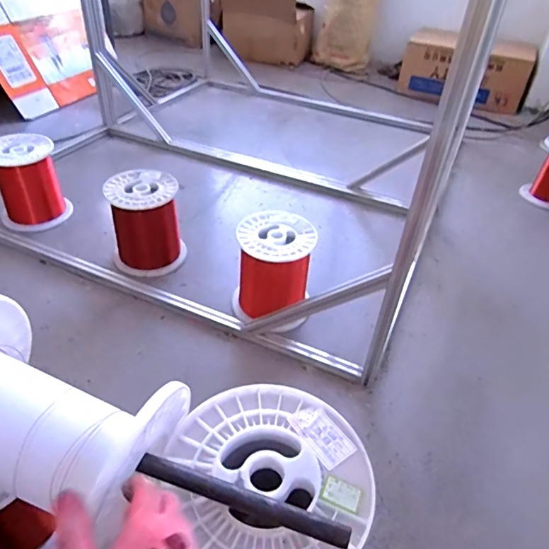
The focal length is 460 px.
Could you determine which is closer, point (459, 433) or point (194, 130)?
point (459, 433)

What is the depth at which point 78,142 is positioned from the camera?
194.0 cm

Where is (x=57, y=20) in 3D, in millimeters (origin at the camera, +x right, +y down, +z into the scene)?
(-1036, -1216, 2177)

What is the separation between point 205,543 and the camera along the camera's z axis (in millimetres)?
386

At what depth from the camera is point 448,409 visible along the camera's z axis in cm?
101.7

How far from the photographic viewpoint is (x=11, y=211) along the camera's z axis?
142.3 cm

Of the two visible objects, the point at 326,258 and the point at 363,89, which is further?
the point at 363,89

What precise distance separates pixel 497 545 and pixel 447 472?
0.461ft

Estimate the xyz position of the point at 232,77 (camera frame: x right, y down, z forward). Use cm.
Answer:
(-23.5, -109.9, 254.0)

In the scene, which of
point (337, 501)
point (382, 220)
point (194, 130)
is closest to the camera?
point (337, 501)

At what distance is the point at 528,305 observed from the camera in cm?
133.9

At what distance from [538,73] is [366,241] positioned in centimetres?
151.4

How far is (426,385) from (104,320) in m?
0.811

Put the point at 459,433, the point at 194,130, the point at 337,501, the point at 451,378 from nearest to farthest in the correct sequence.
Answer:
the point at 337,501 → the point at 459,433 → the point at 451,378 → the point at 194,130

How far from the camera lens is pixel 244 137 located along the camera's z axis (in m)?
2.002

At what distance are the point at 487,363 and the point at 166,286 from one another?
868 mm

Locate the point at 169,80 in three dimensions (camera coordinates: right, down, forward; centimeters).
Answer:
(-58.1, -107.3, 251.7)

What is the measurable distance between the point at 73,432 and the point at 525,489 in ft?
2.847

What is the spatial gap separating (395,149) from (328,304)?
4.190 feet

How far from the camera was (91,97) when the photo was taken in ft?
7.415

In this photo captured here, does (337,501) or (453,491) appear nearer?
(337,501)

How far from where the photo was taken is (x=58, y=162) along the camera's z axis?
1787mm

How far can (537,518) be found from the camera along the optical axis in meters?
0.846
